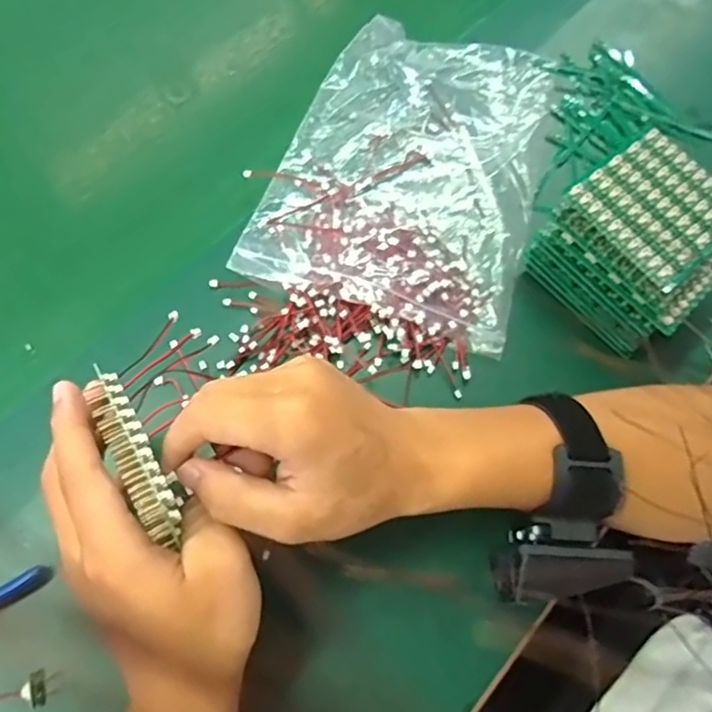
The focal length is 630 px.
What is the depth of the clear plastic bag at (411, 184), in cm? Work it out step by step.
Edges: (474, 43), (384, 313)
Physical span ≈ 19.5 cm
Span in the image = √((474 − 384)² + (313 − 43)²) = 285 px
Depth = focal length × physical span / span in the image = 630 × 19.5 / 285 = 43.1 cm
